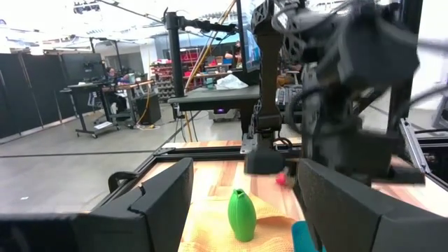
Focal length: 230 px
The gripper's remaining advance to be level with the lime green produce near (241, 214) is 0.213 m.
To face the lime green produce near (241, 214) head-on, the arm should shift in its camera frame down.
